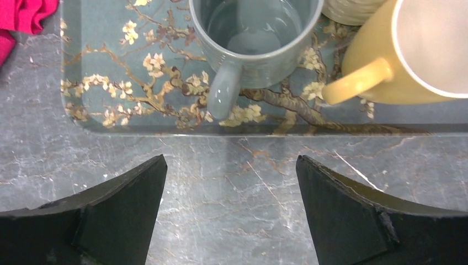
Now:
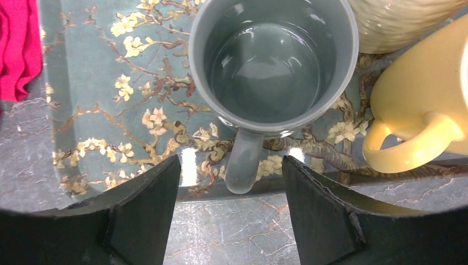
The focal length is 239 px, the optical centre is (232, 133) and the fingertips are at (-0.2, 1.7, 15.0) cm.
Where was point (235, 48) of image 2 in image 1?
[232, 8]
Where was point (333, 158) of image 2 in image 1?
[304, 112]
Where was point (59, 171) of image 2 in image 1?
[65, 97]
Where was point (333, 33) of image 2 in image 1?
out of view
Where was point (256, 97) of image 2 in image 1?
[243, 46]
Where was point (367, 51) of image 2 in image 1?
[343, 21]
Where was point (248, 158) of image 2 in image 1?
[225, 88]
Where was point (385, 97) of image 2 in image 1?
[351, 59]
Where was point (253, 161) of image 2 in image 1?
[229, 92]
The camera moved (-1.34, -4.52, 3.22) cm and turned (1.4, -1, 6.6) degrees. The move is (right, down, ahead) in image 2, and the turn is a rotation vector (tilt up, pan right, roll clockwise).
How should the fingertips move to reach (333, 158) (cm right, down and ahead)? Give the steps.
Same point in image 1: (304, 112)
Lens distortion: small
With the camera's turn undone = (304, 112) rotated by (-1.4, 1, -6.6) degrees = (306, 109)
Parallax in y = 109 - 158 = -49 px
Pixels from centre = 109 - 133 = -24 px
Depth = (focal length × move down - pixels from centre × move ahead) / parallax = (239 × (-4.52) - (-24) × 3.22) / (-49) = (-1080.28 - (-77.28)) / (-49) = -1003 / (-49) = 20.5 cm
Right of the camera = (x - centre x) × depth / focal length = (333 - 232) × 20.5 / 239 = 8.7 cm
Down from the camera = (y - centre y) × depth / focal length = (158 - 133) × 20.5 / 239 = 2.1 cm
Offset = (right, down, depth) - fingertips = (8.7, 2.1, 20.5) - (-0.2, 1.7, 15.0) = (8.9, 0.4, 5.5) cm
Between the fingers? no
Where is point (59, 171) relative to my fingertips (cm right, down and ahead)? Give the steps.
Same point in image 1: (65, 97)
Lens distortion: small
With the camera's turn undone = (65, 97) rotated by (-1.4, 1, -6.6) degrees = (69, 122)
Parallax in y = 122 - 171 = -49 px
Pixels from centre = 122 - 133 = -11 px
Depth = (focal length × move down - pixels from centre × move ahead) / parallax = (239 × (-4.52) - (-11) × 3.22) / (-49) = (-1080.28 - (-35.42)) / (-49) = -1044.86 / (-49) = 21.3 cm
Right of the camera ≈ -15.7 cm
Down from the camera ≈ 3.4 cm
Offset = (right, down, depth) - fingertips = (-15.7, 3.4, 21.3) - (-0.2, 1.7, 15.0) = (-15.5, 1.7, 6.3) cm
Between the fingers? no
